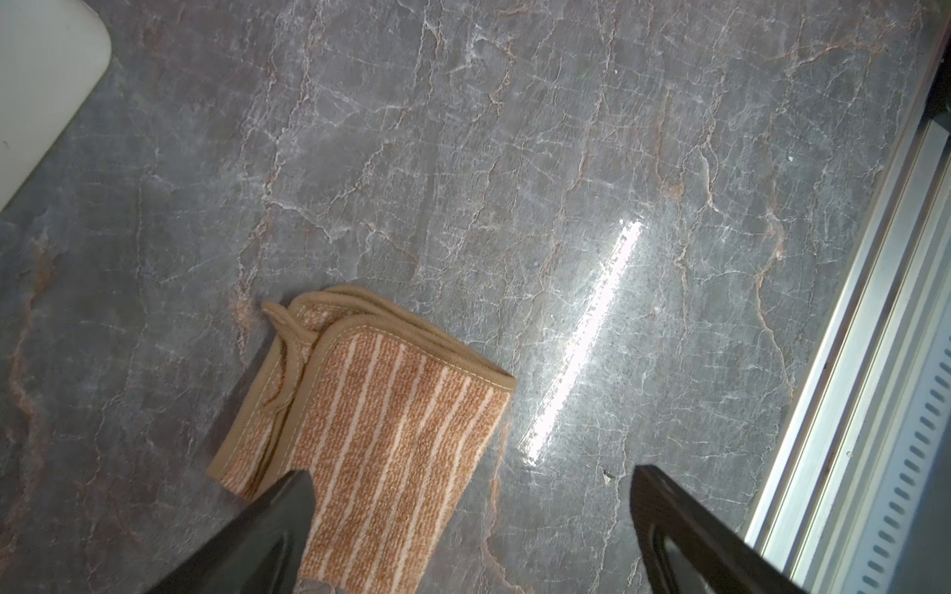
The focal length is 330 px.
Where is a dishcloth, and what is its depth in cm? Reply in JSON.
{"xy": [392, 437], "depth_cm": 18.8}
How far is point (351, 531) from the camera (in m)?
0.174
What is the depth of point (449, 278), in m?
0.208
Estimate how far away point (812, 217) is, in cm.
25.0
